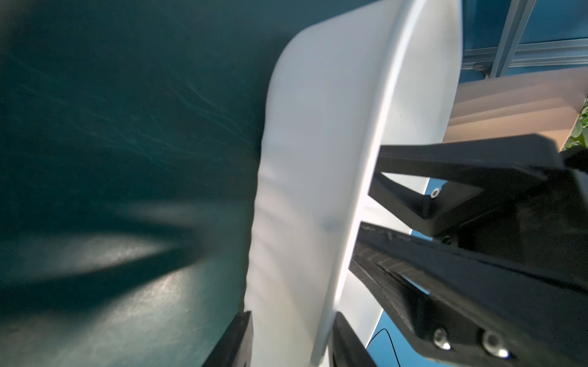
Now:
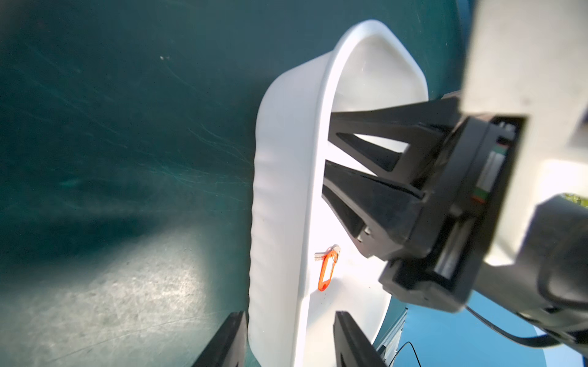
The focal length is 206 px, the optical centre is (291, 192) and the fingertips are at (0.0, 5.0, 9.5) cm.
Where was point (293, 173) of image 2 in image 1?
[324, 166]
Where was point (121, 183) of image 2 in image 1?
[56, 163]
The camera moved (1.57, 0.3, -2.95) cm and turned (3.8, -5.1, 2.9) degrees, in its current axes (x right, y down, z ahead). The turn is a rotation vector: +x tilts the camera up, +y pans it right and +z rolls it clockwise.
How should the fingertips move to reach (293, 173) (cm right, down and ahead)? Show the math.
Match in image 1: (324, 166)
Lens distortion: small
With the camera's turn undone = (324, 166) rotated by (-3.8, 5.1, -2.9) degrees = (342, 177)
Parallax in x = 342 - 293 = 49 px
Pixels from centre = 342 - 291 = 51 px
Depth = (focal length × move right - pixels from centre × move ahead) / parallax = (206 × 1.57 - 51 × (-2.95)) / 49 = (323.42 - (-150.45)) / 49 = 473.87 / 49 = 9.7 cm
Right of the camera = (x - centre x) × depth / focal length = (293 - 291) × 9.7 / 206 = 0.1 cm
Down from the camera = (y - centre y) × depth / focal length = (173 - 192) × 9.7 / 206 = -0.9 cm
Offset = (right, down, depth) - fingertips = (0.1, -0.9, 9.7) - (0.0, 5.0, 9.5) = (0.1, -5.9, 0.2) cm
Between the fingers? no
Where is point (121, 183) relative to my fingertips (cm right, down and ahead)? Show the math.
Match in image 1: (56, 163)
Lens distortion: small
With the camera's turn undone = (56, 163) rotated by (-3.8, 5.1, -2.9) degrees = (95, 189)
Parallax in x = 95 - 121 = -26 px
Pixels from centre = 95 - 291 = -196 px
Depth = (focal length × move right - pixels from centre × move ahead) / parallax = (206 × 1.57 - (-196) × (-2.95)) / (-26) = (323.42 - 578.2) / (-26) = -254.78 / (-26) = 9.8 cm
Right of the camera = (x - centre x) × depth / focal length = (121 - 291) × 9.8 / 206 = -8.1 cm
Down from the camera = (y - centre y) × depth / focal length = (183 - 192) × 9.8 / 206 = -0.4 cm
Offset = (right, down, depth) - fingertips = (-8.1, -0.4, 9.8) - (0.0, 5.0, 9.5) = (-8.1, -5.4, 0.3) cm
Between the fingers? no
